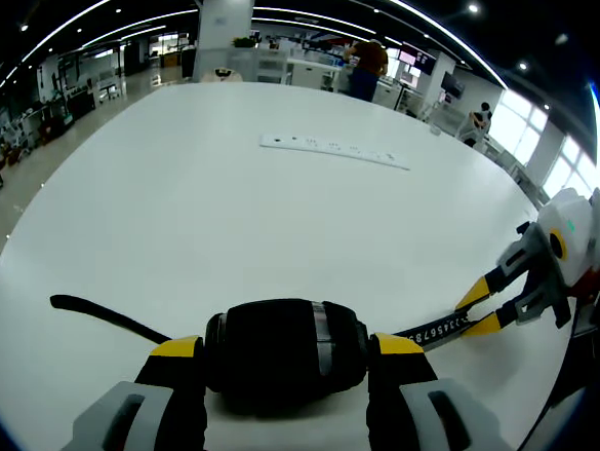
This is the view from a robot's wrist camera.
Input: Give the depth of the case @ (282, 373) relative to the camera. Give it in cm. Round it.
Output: 6
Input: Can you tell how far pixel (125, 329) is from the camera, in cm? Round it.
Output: 12
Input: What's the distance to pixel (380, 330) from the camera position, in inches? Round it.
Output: 6
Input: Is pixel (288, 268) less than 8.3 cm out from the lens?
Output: no
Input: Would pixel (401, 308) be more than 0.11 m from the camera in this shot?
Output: yes
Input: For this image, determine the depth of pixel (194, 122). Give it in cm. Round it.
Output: 37
